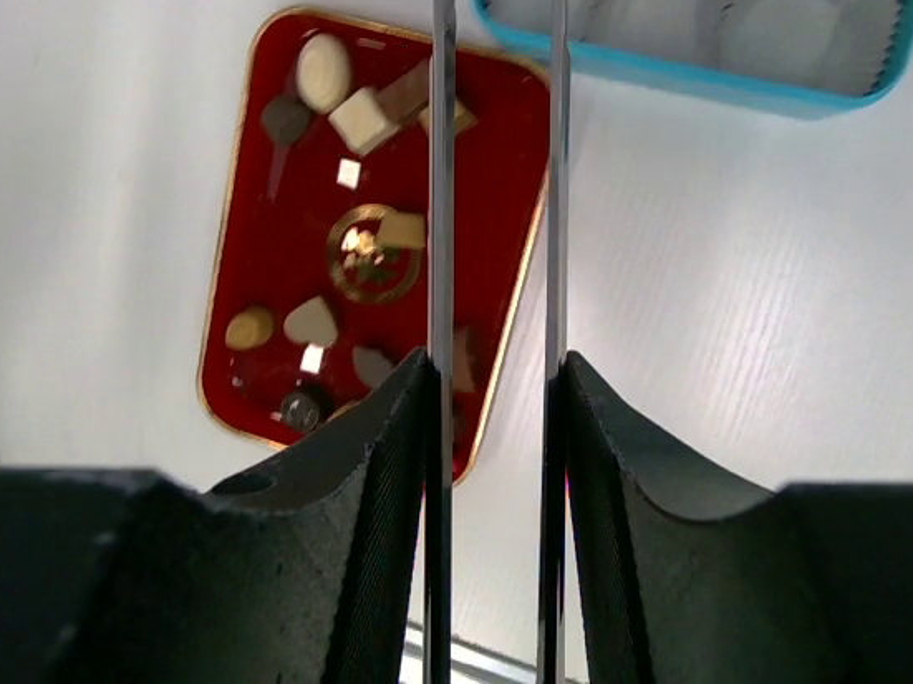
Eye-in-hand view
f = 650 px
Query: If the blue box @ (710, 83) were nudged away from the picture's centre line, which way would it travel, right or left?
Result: right
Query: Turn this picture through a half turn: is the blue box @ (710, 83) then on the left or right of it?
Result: left
